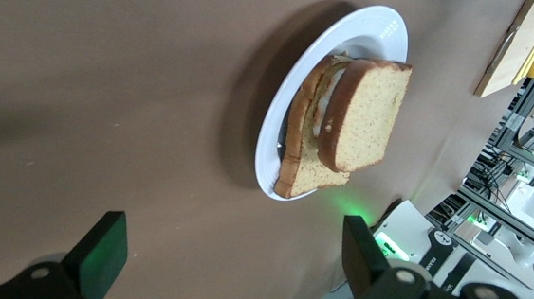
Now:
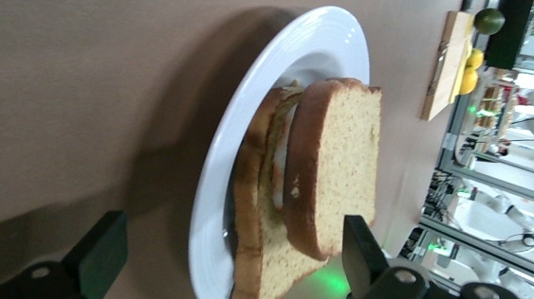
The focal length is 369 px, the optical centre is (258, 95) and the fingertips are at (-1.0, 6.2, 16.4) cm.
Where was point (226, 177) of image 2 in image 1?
[284, 109]
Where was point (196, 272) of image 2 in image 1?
[258, 163]
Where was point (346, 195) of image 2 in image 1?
[362, 137]
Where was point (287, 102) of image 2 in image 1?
[335, 67]
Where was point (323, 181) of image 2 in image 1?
[348, 125]
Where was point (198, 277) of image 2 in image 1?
[258, 166]
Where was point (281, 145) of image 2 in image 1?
[325, 95]
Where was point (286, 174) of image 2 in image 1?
[325, 115]
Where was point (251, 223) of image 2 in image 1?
[296, 141]
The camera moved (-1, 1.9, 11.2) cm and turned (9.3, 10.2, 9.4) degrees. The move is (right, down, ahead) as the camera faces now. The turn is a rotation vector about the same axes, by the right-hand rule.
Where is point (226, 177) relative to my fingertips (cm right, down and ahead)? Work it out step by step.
Same point in image 1: (284, 109)
Lens distortion: small
Corrected for the turn = (284, 109) rotated by (-9.3, -10.2, -9.4) degrees = (225, 171)
Parallax in y = 171 - 177 = -6 px, too small to triangulate
Depth by eye ~ 19.0 cm
Right of the camera = (x - centre x) * depth / focal length = (226 - 258) * 19.0 / 369 = -1.6 cm
Down from the camera = (y - centre y) * depth / focal length = (177 - 95) * 19.0 / 369 = 4.2 cm
Offset = (right, down, depth) - fingertips = (-1.6, 4.2, 19.0) - (-1.0, 6.2, 16.4) = (-0.6, -2.0, 2.6) cm
Would the fingertips close on that exact spot? no
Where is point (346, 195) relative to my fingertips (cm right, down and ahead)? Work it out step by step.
Same point in image 1: (362, 137)
Lens distortion: small
Corrected for the turn = (362, 137) rotated by (-9.3, -10.2, -9.4) degrees = (306, 184)
Parallax in x = 306 - 346 = -40 px
Pixels from centre = 306 - 258 = 48 px
Depth = (focal length * move right - pixels from centre * move ahead) / parallax = (369 * (-1) - 48 * 11.2) / (-40) = (-369 - 537.6) / (-40) = -906.6 / (-40) = 22.7 cm
Right of the camera = (x - centre x) * depth / focal length = (346 - 258) * 22.7 / 369 = 5.4 cm
Down from the camera = (y - centre y) * depth / focal length = (195 - 95) * 22.7 / 369 = 6.2 cm
Offset = (right, down, depth) - fingertips = (5.4, 6.2, 22.7) - (-1.0, 6.2, 16.4) = (6.4, 0.0, 6.3) cm
Would the fingertips close on that exact spot? no
